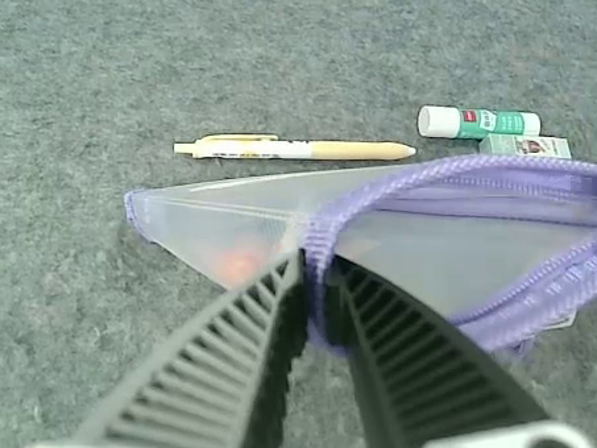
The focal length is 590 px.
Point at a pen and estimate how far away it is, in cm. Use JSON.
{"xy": [229, 145], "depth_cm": 33.6}
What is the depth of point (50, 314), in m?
0.279
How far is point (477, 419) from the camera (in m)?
0.084
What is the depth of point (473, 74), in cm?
42.5
